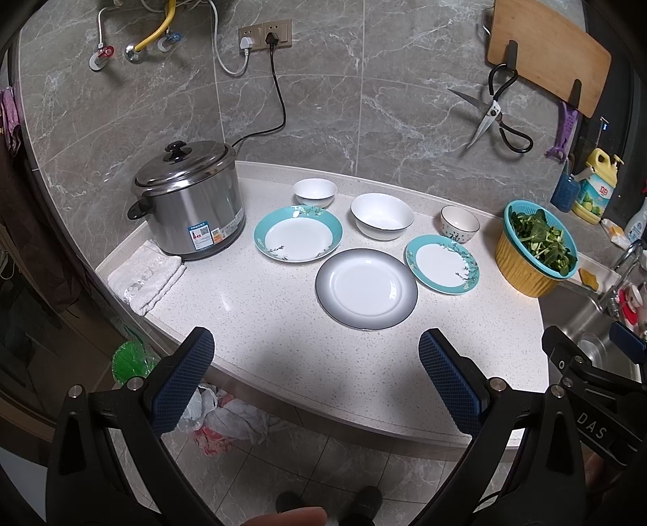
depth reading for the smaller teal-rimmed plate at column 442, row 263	53.3 cm
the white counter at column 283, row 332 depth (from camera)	41.9 cm
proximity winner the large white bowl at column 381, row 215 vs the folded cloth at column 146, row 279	the folded cloth
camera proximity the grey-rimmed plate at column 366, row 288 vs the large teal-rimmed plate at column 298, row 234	the grey-rimmed plate
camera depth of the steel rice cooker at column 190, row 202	43.8 cm
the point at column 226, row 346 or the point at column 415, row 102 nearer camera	the point at column 226, row 346
